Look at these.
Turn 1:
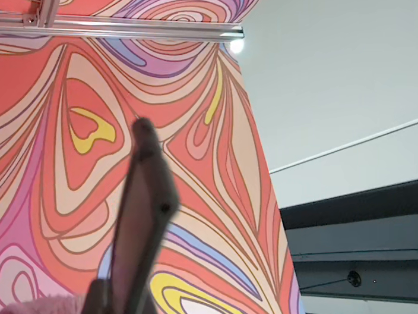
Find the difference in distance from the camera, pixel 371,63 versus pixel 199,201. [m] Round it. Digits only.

1.12

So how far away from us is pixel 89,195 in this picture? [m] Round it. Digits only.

0.75

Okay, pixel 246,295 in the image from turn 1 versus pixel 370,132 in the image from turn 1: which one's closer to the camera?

pixel 246,295 in the image from turn 1

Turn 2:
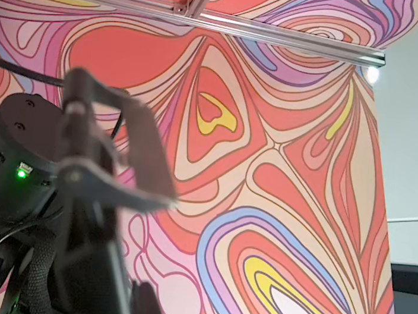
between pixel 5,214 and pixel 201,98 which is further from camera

pixel 201,98

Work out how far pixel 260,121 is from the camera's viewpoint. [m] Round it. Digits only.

0.97

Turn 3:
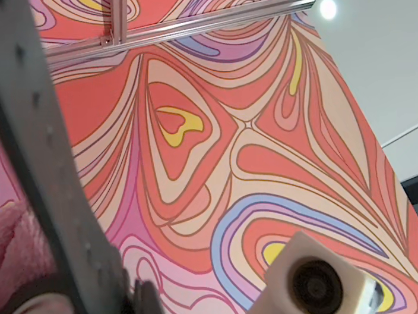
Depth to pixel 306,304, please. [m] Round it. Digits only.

0.20

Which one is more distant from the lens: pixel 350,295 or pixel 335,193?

pixel 335,193

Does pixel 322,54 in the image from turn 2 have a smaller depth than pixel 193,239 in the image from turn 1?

No

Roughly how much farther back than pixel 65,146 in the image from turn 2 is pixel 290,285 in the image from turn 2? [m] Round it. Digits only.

0.83

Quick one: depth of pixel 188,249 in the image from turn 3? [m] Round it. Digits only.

0.83

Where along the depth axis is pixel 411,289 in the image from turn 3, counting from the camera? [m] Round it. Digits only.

0.89

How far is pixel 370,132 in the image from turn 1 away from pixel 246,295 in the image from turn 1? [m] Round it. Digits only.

1.44

